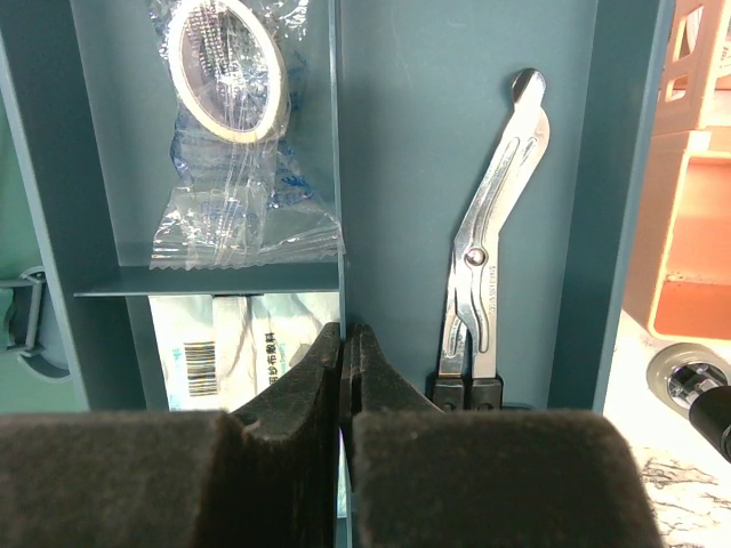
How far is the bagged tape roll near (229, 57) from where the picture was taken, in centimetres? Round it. The bagged tape roll near (229, 57) sits about 12 cm away.
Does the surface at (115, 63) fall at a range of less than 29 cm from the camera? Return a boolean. True
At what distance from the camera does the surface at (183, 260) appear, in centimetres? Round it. Looks like 14 cm.
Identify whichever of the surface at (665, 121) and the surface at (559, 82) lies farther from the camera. The farther one is the surface at (665, 121).
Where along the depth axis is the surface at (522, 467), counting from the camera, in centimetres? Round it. The camera is 3 cm from the surface at (522, 467).
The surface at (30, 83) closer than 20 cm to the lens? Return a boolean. True
